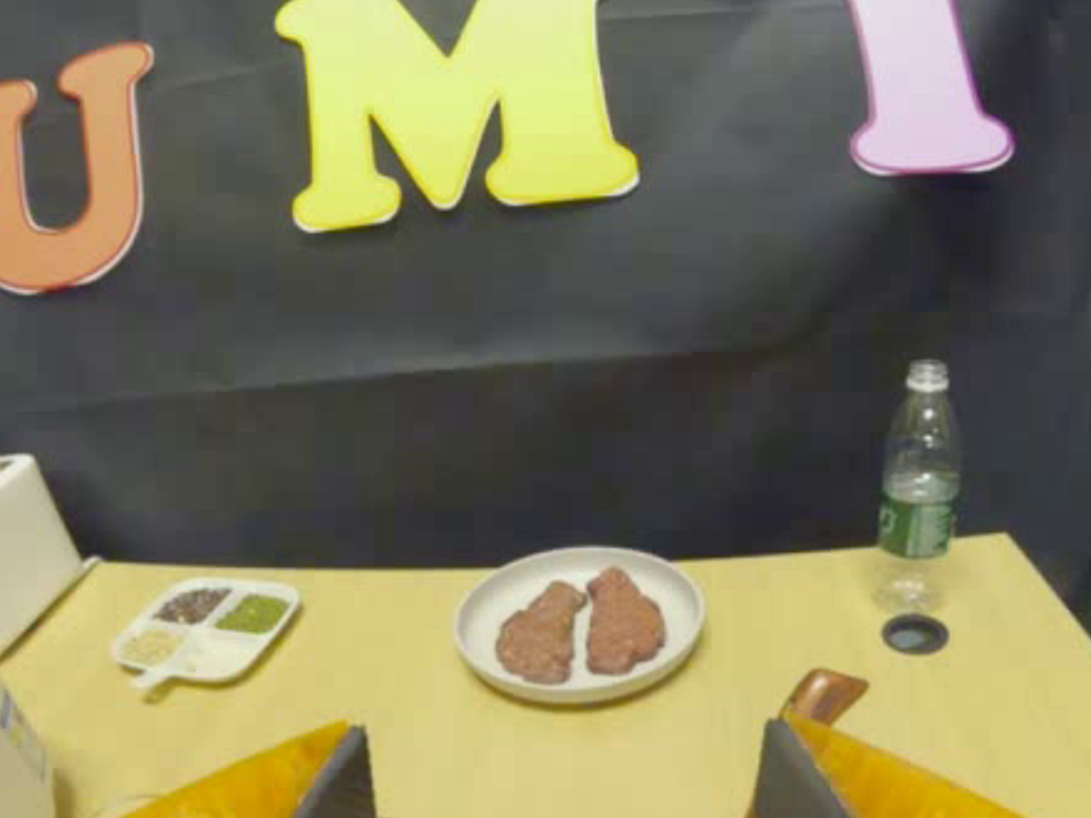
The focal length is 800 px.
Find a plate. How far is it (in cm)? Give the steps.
Pixel: (569, 563)
Edges: (454, 625), (700, 625)
Size in pixels = 700 - 454 = 246 px
True size: about 19.7 cm
Depth = focal length * true size / size in pixels = 800 * 19.7 / 246 = 64.1 cm
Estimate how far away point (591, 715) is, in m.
0.523
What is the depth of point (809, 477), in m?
0.798
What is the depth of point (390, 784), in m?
0.467
